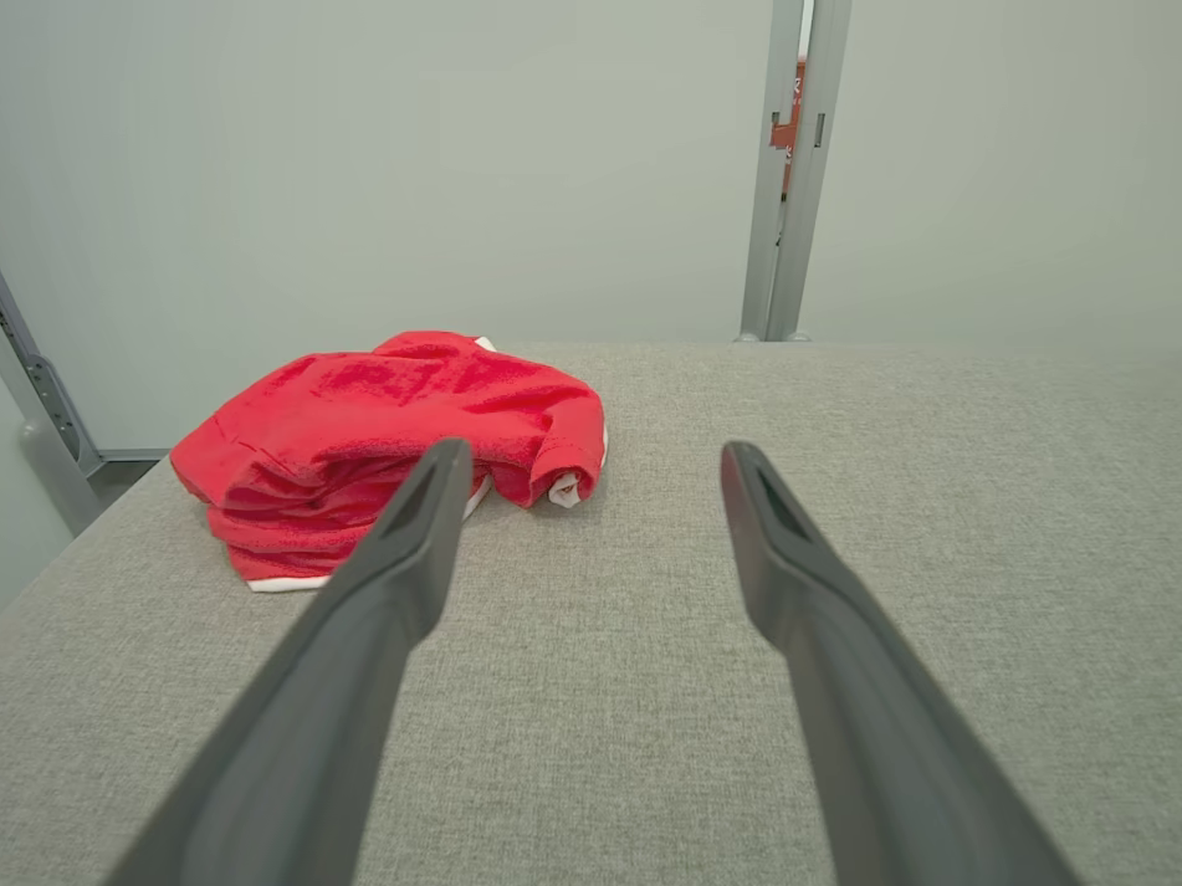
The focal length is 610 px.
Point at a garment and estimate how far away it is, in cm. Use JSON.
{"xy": [297, 461], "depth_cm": 24.5}
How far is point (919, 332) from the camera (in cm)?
77.9
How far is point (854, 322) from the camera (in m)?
0.78
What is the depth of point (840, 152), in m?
0.68
